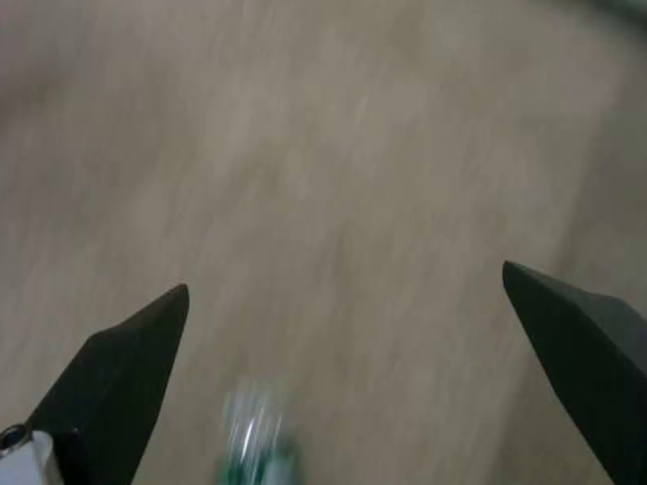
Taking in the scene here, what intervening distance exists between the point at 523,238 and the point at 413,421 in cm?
24.0

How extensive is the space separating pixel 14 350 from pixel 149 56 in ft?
1.14

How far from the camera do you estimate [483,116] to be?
1.927ft

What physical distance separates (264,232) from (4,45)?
0.43 m

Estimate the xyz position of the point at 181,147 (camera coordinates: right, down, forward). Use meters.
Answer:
(-0.171, -0.086, 0.472)

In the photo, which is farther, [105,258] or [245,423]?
[105,258]

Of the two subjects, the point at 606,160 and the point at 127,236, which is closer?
the point at 127,236

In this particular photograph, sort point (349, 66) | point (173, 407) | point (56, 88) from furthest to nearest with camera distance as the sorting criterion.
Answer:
point (349, 66), point (56, 88), point (173, 407)

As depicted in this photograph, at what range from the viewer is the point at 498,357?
0.39 m

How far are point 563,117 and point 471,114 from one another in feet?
0.51

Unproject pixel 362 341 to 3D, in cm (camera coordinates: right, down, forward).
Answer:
(3.8, 7.1, 38.0)

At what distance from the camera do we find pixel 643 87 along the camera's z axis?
27.40 inches

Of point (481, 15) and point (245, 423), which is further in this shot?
point (481, 15)

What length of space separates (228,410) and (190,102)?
32.3 cm

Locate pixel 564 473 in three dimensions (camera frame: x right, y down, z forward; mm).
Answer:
(209, 150, 343)

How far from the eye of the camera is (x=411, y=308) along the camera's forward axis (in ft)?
1.33

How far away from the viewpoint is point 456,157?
533 millimetres

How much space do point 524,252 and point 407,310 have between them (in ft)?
0.55

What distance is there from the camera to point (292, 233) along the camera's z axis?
0.43 m

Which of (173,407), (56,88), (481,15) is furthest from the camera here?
(481,15)

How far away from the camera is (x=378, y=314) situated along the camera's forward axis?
39.6 centimetres

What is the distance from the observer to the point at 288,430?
1.077 feet

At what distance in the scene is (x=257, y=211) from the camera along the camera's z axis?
0.44m
